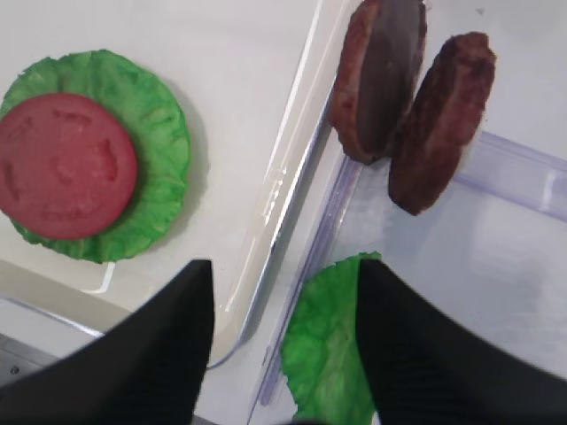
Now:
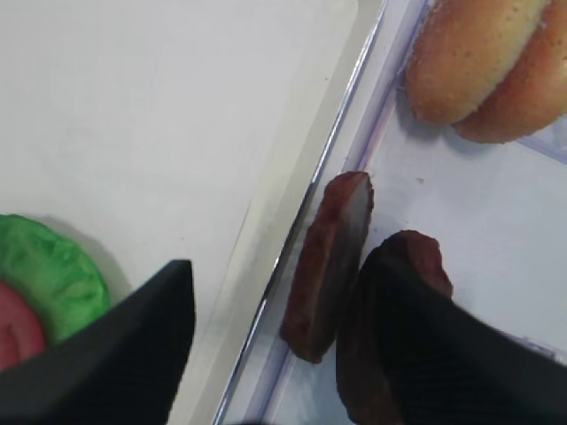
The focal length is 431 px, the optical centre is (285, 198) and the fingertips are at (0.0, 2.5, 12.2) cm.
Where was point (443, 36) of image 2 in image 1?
out of view
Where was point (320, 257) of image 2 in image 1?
[362, 34]
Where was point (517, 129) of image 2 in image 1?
out of view
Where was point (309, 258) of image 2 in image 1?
[353, 38]
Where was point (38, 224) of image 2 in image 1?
[123, 58]
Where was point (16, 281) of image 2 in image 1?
[109, 107]
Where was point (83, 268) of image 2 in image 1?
[162, 96]
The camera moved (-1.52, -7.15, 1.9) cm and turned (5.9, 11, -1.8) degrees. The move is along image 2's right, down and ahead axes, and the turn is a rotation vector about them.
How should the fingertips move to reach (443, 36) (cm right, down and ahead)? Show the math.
Match in image 1: out of view, so can't triangulate
Depth ≈ 18.6 cm
Right of the camera = (x − centre x) × depth / focal length = (443 − 285) × 18.6 / 431 = 6.8 cm
Down from the camera = (y − centre y) × depth / focal length = (36 − 198) × 18.6 / 431 = -7.0 cm
Offset = (right, down, depth) − fingertips = (6.8, -7.0, 18.6) − (0.0, 2.5, 12.2) = (6.8, -9.5, 6.4) cm
Between the fingers? no
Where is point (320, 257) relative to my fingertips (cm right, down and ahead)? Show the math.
Match in image 1: (362, 34)
Lens distortion: small
With the camera's turn undone = (362, 34) rotated by (-5.9, -11, 1.8) degrees = (281, 86)
Parallax in y = 86 − 257 = -171 px
Pixels from centre = 86 − 198 = -112 px
Depth = (focal length × move down − pixels from centre × move ahead) / parallax = (431 × (-7.15) − (-112) × 1.9) / (-171) = (-3081.65 − (-212.8)) / (-171) = -2868.85 / (-171) = 16.8 cm
Right of the camera = (x − centre x) × depth / focal length = (320 − 285) × 16.8 / 431 = 1.4 cm
Down from the camera = (y − centre y) × depth / focal length = (257 − 198) × 16.8 / 431 = 2.3 cm
Offset = (right, down, depth) − fingertips = (1.4, 2.3, 16.8) − (0.0, 2.5, 12.2) = (1.4, -0.2, 4.6) cm
Between the fingers? no
